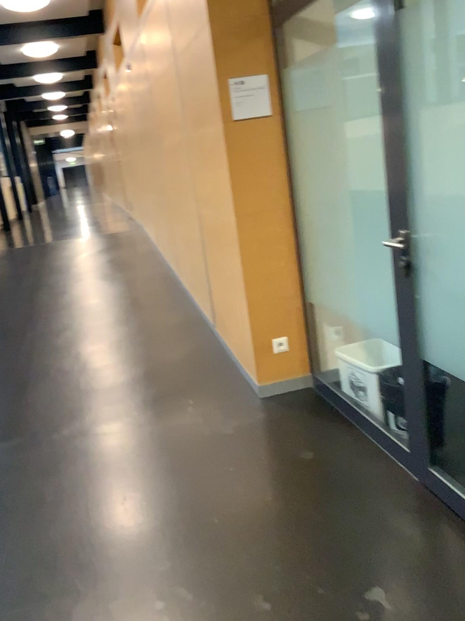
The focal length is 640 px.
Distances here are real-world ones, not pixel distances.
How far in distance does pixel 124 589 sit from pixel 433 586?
3.34ft

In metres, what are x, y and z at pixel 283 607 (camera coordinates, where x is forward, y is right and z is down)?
(2.02, 0.16, 0.93)

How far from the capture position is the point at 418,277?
2.35 m

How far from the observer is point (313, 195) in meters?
3.59

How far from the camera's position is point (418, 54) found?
2086mm

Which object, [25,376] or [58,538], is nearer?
[58,538]

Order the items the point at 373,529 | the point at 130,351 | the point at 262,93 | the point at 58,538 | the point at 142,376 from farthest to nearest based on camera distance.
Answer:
the point at 130,351, the point at 142,376, the point at 262,93, the point at 58,538, the point at 373,529

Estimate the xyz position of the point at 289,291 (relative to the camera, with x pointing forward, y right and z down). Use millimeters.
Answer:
(3629, 325, -105)

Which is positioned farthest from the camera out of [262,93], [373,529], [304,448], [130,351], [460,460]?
[130,351]

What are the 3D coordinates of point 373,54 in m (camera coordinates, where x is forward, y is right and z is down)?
(2.31, 0.51, -0.93)

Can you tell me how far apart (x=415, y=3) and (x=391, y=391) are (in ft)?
6.48

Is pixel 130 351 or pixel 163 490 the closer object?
pixel 163 490

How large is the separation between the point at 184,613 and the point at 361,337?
1549 millimetres

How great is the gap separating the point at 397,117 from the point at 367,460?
4.83 feet

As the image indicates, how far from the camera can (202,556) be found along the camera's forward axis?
2.32 metres

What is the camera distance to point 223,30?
3.26m

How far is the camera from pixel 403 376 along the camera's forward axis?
2.56 meters

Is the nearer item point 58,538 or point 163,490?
point 58,538

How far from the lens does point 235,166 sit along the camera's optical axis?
3397mm

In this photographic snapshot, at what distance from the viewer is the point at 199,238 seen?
15.1ft

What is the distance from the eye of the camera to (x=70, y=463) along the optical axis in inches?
125

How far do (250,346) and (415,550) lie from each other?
1699mm

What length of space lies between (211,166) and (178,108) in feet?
2.74
